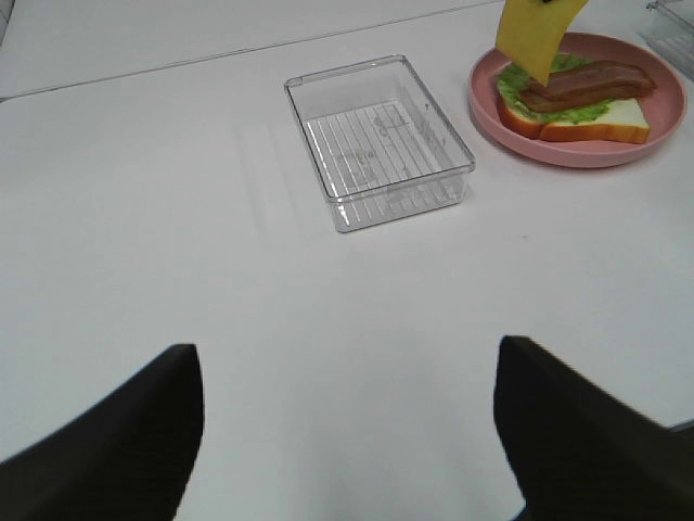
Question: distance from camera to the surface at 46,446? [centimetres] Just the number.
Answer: 8

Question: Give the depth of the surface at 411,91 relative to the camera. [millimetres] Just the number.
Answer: 561

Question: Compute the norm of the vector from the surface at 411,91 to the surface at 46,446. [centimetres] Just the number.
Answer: 53

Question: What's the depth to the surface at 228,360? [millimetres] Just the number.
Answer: 401

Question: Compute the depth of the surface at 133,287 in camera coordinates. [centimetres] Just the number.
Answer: 45

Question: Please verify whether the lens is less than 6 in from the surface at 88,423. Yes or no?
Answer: yes

